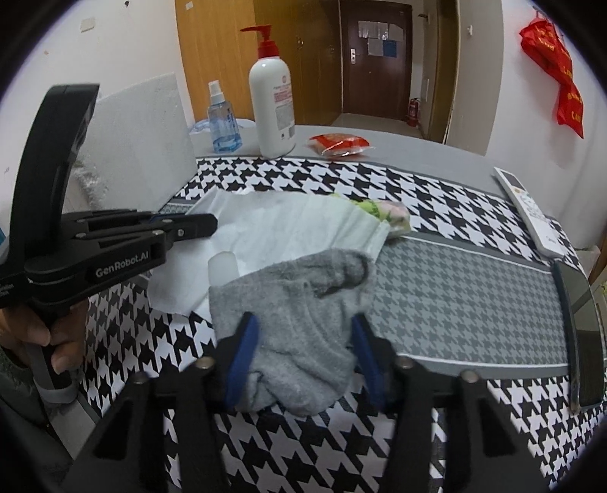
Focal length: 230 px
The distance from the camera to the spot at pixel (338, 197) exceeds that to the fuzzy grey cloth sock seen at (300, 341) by 5cm.
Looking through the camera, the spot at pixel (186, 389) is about 6cm away.
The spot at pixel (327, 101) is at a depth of 232cm.
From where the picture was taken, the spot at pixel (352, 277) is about 13cm away.
